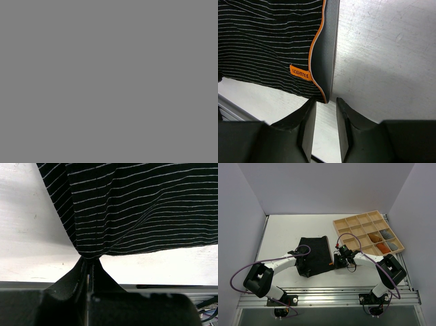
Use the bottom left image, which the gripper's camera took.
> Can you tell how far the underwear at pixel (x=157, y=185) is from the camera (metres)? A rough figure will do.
The underwear at pixel (x=157, y=185) sits about 0.11 m away.
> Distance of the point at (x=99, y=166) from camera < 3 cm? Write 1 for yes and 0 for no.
0
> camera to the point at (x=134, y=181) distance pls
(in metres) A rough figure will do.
It's roughly 0.10 m from the lens.
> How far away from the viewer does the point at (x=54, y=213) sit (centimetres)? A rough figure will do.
About 11 cm.
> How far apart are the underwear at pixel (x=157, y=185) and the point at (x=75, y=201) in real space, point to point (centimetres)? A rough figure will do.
It's about 5 cm.
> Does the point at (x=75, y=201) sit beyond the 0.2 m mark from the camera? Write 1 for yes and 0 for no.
0
